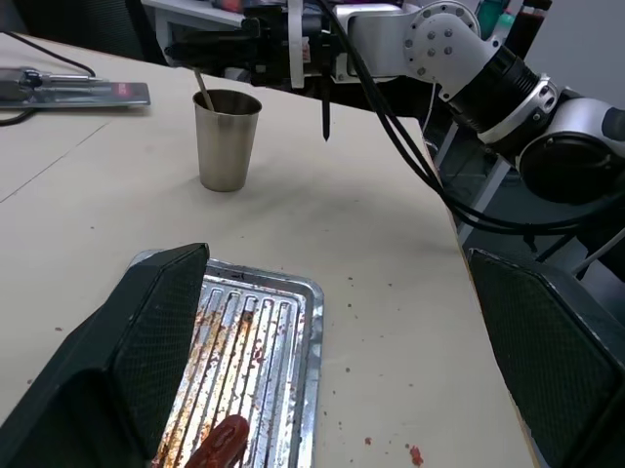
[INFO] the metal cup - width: 2 in
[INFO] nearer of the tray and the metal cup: The tray
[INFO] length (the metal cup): 4 in
